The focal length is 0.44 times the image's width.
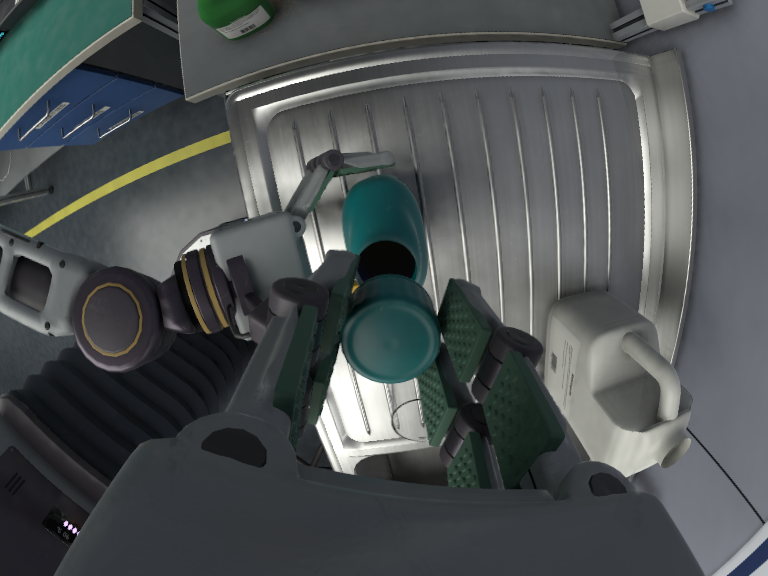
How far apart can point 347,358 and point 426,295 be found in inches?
1.59

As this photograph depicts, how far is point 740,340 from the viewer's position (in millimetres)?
267

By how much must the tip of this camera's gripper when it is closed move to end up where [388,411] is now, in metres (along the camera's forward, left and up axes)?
(0.380, -0.004, -0.174)

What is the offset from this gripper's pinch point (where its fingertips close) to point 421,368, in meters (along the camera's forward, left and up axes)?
(0.001, -0.012, -0.011)

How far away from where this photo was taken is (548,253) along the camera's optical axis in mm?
420

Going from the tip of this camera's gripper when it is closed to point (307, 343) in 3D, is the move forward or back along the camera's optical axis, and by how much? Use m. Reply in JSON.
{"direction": "back", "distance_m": 0.063}

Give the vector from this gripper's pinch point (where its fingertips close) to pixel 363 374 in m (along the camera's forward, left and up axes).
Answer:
(0.002, 0.011, -0.014)

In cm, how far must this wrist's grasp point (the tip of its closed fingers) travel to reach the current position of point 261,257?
13.1

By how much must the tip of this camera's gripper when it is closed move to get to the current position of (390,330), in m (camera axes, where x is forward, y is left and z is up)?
(-0.005, 0.000, 0.004)

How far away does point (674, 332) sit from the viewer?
1.314ft

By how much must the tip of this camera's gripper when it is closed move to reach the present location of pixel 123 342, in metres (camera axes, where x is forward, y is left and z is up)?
(0.043, 0.170, -0.015)

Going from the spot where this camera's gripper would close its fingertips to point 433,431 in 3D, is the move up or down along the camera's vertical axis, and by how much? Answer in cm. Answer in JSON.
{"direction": "down", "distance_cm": 3.0}

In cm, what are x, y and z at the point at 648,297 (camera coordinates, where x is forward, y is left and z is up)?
(43.6, -43.3, -1.6)

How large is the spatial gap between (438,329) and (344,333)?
3.5cm

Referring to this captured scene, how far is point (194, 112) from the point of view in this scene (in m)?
1.12

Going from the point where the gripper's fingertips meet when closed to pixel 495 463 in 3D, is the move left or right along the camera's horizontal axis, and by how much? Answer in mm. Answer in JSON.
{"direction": "right", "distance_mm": 31}

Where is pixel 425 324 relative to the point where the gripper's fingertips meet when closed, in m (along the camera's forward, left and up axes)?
(-0.005, -0.013, 0.007)

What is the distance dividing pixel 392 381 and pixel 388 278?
41 mm

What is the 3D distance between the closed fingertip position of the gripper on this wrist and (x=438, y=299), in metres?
0.32

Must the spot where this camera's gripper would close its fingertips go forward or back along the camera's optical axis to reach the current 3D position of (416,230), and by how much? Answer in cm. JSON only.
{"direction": "forward", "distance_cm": 9.8}
